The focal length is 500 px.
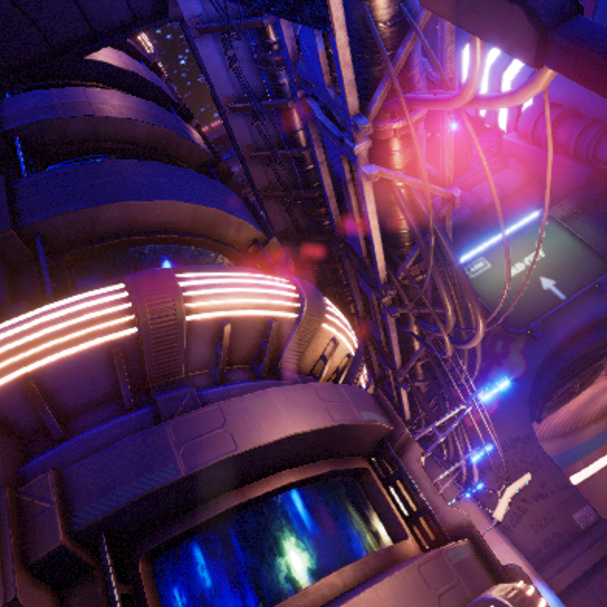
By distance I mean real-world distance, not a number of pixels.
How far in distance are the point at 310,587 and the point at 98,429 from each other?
2.81 meters

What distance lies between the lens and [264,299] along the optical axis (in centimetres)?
689

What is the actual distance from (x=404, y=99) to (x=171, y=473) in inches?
234

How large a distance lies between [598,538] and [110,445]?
2352cm

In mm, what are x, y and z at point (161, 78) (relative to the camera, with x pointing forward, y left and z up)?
(15574, 4601, 7380)

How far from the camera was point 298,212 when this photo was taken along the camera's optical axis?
1525 centimetres

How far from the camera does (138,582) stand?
17.5 ft

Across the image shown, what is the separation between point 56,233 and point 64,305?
2.63 m

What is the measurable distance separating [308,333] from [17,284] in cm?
442

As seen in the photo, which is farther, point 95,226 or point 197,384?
point 95,226

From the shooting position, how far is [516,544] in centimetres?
2301

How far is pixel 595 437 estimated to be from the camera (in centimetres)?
5545

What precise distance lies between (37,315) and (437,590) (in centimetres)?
519

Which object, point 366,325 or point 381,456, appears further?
point 366,325

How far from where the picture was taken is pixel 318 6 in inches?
246

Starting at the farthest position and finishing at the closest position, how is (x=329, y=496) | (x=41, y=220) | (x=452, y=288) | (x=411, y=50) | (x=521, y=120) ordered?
1. (x=521, y=120)
2. (x=452, y=288)
3. (x=41, y=220)
4. (x=411, y=50)
5. (x=329, y=496)

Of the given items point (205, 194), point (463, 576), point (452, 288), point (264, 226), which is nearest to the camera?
point (463, 576)

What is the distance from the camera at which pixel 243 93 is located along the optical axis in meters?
11.4

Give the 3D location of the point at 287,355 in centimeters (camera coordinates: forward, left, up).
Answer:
(751, 22, -72)

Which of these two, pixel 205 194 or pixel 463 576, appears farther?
pixel 205 194

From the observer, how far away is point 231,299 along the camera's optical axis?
6563 millimetres

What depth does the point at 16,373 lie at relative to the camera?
5612mm

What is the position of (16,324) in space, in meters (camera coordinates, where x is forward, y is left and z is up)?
(5.76, 3.17, -0.18)
